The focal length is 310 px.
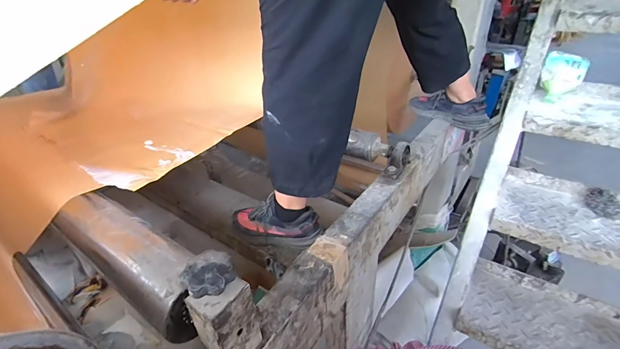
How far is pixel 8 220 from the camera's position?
58.8 cm

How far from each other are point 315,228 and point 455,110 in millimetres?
602

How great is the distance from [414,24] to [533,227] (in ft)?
1.900

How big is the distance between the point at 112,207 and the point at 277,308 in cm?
37.3

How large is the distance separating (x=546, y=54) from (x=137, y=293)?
107.9 cm

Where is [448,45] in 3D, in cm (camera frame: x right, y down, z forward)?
(35.8, -33.1, 80.8)

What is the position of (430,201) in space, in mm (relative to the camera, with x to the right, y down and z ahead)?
(515, 113, 1339)

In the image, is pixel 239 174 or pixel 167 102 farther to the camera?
pixel 239 174

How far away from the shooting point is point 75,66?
109.2 cm

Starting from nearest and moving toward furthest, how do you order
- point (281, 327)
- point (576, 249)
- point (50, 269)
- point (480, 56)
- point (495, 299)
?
point (281, 327) → point (576, 249) → point (495, 299) → point (480, 56) → point (50, 269)

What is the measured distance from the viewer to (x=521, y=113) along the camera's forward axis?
0.825 m

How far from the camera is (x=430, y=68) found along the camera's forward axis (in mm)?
851

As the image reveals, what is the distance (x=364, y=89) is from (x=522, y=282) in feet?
4.089

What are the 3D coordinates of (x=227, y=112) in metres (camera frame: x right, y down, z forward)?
(-0.277, -0.210, 1.061)

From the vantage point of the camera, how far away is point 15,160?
82.4cm

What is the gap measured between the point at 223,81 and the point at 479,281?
1.087 metres

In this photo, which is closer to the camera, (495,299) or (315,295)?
(315,295)

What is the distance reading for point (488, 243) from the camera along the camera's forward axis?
1.659 metres

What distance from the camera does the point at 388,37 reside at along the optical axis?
1.511 m

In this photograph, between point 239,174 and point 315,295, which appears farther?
point 239,174

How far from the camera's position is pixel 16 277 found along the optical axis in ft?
1.334

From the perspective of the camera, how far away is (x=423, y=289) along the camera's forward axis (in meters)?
1.249

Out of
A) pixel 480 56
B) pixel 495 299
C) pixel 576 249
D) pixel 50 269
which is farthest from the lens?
pixel 50 269
